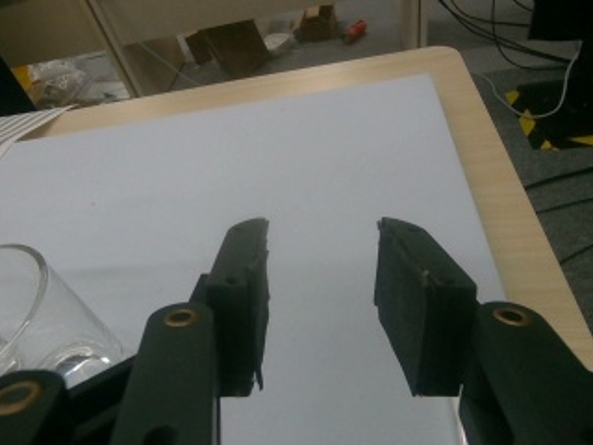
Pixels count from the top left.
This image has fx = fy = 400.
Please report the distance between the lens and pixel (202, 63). 214.4 centimeters
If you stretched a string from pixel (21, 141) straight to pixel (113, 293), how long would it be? 32.1 centimeters
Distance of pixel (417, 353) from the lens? 7.5 centimeters
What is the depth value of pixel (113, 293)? 25.6 centimeters
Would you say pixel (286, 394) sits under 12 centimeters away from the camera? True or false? False
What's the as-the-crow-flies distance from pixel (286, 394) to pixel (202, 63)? 222.0 centimeters
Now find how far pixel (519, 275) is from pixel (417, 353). 18.6 centimeters
